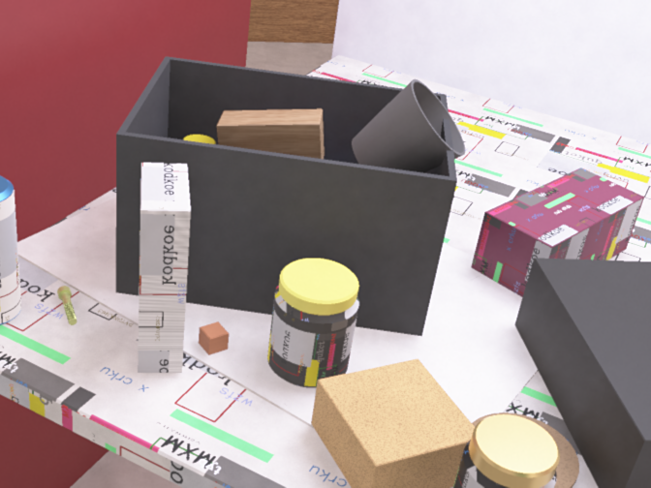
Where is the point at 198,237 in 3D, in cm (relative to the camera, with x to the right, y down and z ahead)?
(-11.8, -0.6, 83.5)

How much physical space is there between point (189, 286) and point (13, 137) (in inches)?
16.78

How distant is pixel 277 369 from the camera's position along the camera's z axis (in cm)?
78.8

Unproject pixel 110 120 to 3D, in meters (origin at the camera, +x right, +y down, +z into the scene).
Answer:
(-0.316, -0.182, 1.323)

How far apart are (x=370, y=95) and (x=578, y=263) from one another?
10.86 inches

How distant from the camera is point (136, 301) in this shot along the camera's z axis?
86.6 centimetres

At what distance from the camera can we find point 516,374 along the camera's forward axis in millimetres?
845

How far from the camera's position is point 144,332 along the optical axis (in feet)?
2.481

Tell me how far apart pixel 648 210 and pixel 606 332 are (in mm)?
446

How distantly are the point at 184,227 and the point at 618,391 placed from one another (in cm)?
36.1

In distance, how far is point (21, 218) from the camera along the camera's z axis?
3.980 feet

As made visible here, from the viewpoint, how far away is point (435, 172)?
90.1 centimetres

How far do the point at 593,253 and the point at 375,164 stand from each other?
294mm

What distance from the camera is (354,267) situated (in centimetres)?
84.1

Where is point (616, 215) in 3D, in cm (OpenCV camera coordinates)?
(31.7, -3.1, 99.8)

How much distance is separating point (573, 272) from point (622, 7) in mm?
598

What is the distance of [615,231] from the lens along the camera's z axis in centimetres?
101.9

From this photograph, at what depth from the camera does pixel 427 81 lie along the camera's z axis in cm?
146.9
